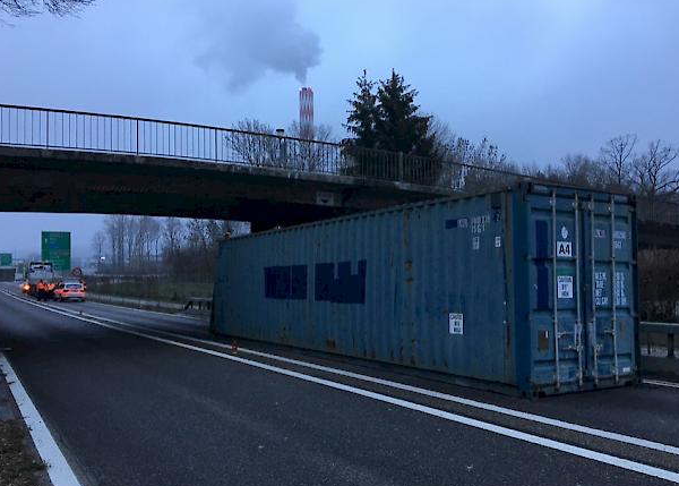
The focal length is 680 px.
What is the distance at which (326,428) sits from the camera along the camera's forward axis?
7907 millimetres

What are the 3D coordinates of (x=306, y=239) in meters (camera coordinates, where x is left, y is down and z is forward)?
(0.78, -0.08, 15.87)

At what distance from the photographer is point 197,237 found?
72.4 metres

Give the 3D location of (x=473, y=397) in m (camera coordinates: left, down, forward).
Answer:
(-1.96, 2.25, 9.85)

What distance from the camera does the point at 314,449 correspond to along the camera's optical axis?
6966 millimetres

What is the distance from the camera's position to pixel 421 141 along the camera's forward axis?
4352cm

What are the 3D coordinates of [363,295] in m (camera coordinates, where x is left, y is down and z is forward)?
(-0.48, 1.03, 13.38)

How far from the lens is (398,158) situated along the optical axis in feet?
77.5

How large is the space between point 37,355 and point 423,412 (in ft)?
39.9

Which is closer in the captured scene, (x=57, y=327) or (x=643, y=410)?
(x=643, y=410)

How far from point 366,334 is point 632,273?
4996mm

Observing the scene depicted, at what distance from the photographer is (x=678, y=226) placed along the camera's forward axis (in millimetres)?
35907

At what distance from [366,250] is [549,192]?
435 cm

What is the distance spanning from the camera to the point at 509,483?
5.69 meters

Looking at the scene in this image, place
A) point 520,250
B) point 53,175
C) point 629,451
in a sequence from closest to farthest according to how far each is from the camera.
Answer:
point 629,451, point 520,250, point 53,175

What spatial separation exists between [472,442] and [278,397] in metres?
3.72

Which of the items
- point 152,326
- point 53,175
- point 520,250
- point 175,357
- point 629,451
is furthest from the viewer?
point 152,326

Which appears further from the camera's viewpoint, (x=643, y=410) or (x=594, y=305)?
(x=594, y=305)

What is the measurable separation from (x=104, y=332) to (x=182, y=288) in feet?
101

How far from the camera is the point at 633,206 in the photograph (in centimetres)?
1125

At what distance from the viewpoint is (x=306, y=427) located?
798 centimetres

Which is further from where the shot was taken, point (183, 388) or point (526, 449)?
point (183, 388)

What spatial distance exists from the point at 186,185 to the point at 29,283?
2257 inches
